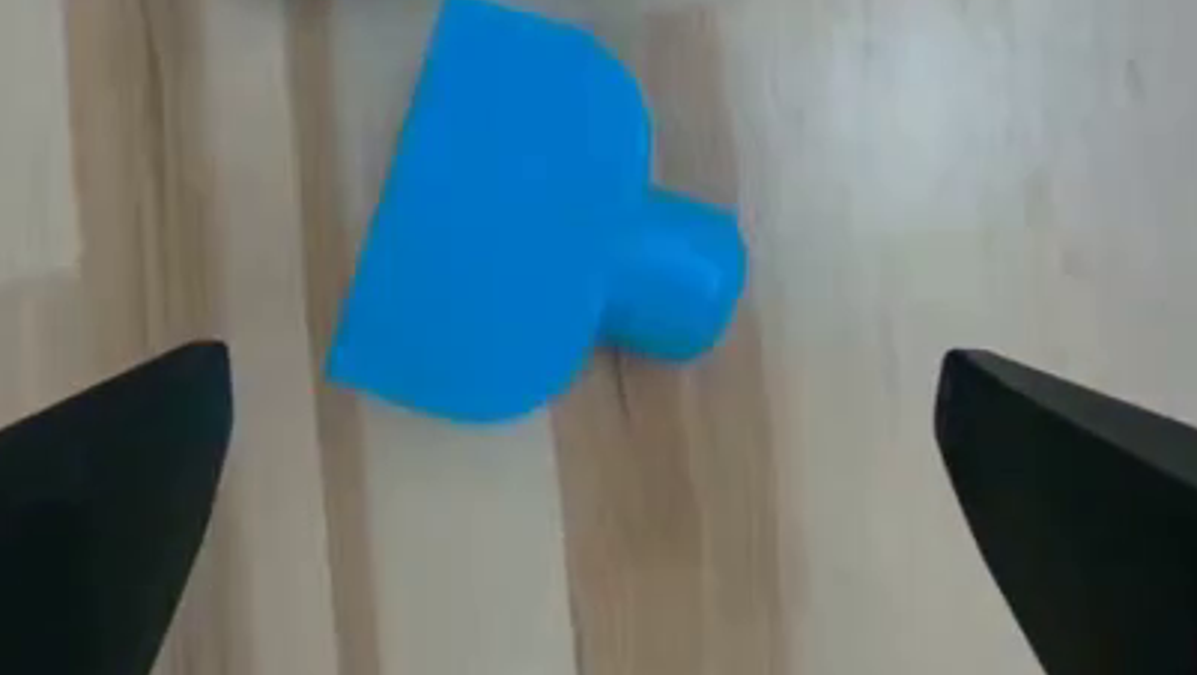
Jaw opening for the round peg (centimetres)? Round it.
6 centimeters
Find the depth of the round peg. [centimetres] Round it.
15 centimeters
